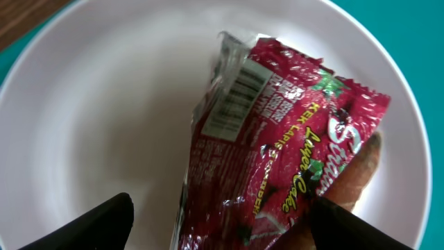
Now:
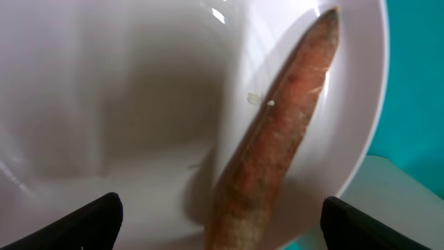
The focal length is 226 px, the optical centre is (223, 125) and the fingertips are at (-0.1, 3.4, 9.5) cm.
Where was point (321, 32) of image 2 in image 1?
[359, 154]
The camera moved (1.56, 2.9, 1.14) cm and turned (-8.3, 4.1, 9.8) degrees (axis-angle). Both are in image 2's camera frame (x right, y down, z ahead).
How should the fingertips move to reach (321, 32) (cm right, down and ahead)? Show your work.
Match in image 1: (359, 154)
Lens distortion: small
Corrected for the turn = (359, 154) rotated by (8.3, -4.1, -9.8) degrees = (338, 100)
Shift in y = 100 - 32 = 68 px
Pixels from centre = 100 - 125 = -25 px
Depth = (focal length * move down - pixels from centre * move ahead) / shift = (226 * 2.9 - (-25) * 1.14) / 68 = (655.4 - (-28.5)) / 68 = 683.9 / 68 = 10.1 cm
Right of the camera = (x - centre x) * depth / focal length = (321 - 223) * 10.1 / 226 = 4.4 cm
Down from the camera = (y - centre y) * depth / focal length = (32 - 125) * 10.1 / 226 = -4.2 cm
From the fingertips = (right, down, depth) - fingertips = (4.4, -4.2, 10.1) - (-0.1, 3.4, 9.5) = (4.5, -7.6, 0.6) cm
Between the fingers? no
